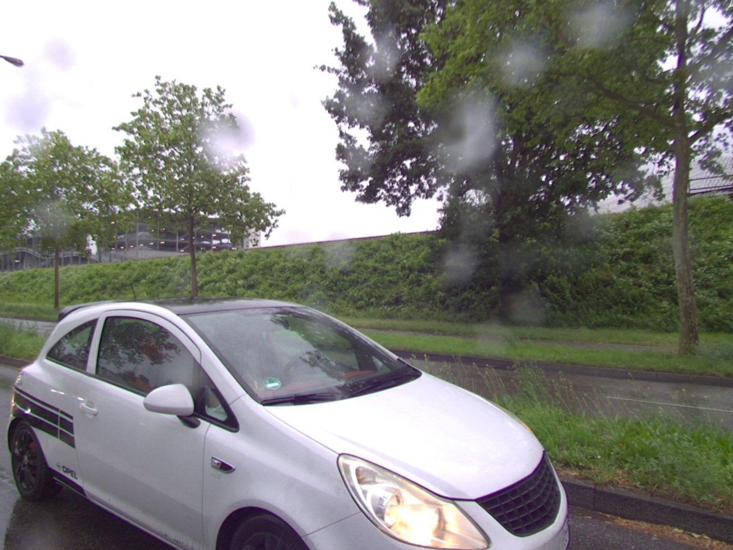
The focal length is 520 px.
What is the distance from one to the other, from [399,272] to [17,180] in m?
23.1

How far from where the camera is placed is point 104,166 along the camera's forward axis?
108 ft

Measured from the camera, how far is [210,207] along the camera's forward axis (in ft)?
70.6

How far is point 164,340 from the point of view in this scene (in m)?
4.27

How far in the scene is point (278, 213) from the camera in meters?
24.5

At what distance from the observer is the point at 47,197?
30293mm

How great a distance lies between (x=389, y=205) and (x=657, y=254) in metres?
12.5

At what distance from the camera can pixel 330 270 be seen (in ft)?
120

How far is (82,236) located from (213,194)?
45.1 feet

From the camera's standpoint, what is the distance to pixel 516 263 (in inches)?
884

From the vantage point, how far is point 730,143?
1428cm

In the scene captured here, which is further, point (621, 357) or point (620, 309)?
point (620, 309)

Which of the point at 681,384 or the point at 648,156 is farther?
the point at 648,156

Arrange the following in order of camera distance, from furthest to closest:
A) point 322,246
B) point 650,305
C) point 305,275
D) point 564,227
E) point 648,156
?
point 322,246 → point 305,275 → point 650,305 → point 564,227 → point 648,156

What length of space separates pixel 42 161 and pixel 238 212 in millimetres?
16753

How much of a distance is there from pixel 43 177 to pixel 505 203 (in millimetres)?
25024

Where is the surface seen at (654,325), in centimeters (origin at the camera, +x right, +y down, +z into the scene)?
(1097, 187, 2098)

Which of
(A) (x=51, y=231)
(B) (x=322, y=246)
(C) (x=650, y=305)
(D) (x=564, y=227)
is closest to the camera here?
(D) (x=564, y=227)

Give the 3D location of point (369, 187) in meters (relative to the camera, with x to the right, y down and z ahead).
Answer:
(0.11, -4.11, 25.15)

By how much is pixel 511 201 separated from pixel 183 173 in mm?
13172

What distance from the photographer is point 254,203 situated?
22.6 metres

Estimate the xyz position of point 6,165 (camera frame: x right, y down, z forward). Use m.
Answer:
(-23.49, -6.97, 31.89)
